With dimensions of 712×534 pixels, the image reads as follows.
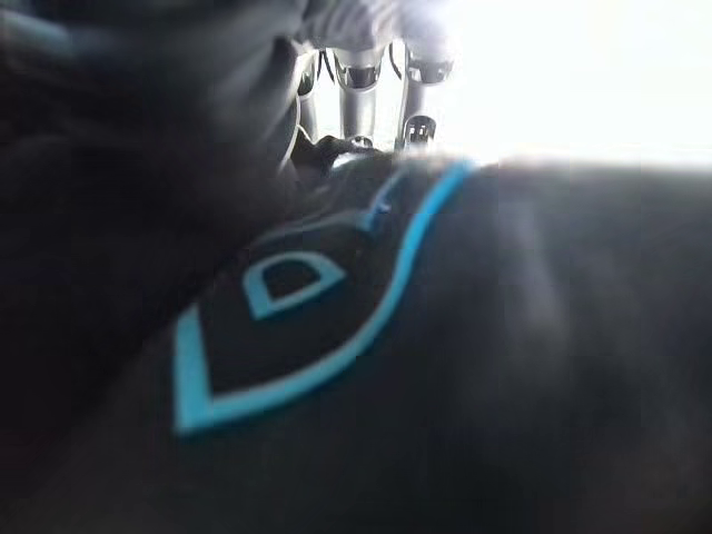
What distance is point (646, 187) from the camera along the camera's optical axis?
53 millimetres

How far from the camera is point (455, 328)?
50mm

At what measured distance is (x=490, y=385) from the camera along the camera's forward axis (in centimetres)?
5.2

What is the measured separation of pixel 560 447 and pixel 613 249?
0.116 ft

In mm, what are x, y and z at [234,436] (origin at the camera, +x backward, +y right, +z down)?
(-37, -11, 16)

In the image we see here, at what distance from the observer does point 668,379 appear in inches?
1.74

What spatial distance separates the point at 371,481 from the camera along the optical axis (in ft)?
0.109

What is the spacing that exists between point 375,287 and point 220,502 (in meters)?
0.029

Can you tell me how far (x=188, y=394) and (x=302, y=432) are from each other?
0.046 ft

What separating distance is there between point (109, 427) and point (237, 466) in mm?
16

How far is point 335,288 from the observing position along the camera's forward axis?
0.049 m

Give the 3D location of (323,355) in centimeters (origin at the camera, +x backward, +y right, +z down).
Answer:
(-4.1, -0.2, 0.8)

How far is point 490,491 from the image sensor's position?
0.143ft

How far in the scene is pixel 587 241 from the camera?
0.213 ft

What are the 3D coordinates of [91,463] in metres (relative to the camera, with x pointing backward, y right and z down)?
(-0.038, -0.027, 0.019)

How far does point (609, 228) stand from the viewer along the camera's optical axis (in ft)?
0.198

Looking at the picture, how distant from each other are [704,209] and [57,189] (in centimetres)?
9.5

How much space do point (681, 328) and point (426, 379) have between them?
1.40 inches
